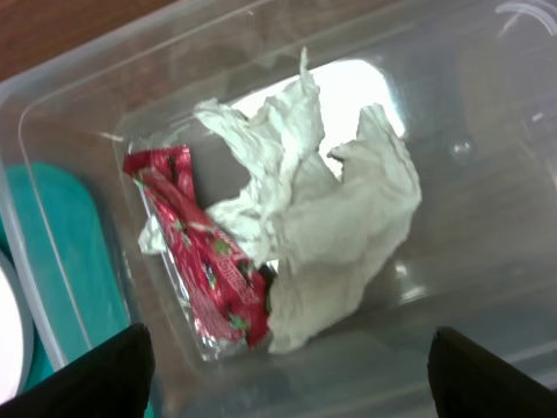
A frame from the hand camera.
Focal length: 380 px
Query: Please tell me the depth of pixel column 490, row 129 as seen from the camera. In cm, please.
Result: 22.7 centimetres
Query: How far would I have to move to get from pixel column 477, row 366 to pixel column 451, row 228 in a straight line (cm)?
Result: 17.5 centimetres
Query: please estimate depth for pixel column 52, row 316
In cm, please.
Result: 16.4 centimetres
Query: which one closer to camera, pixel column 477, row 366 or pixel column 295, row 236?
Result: Pixel column 477, row 366
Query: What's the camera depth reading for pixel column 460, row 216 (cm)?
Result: 23.0 centimetres
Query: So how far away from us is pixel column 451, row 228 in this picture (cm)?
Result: 23.1 centimetres
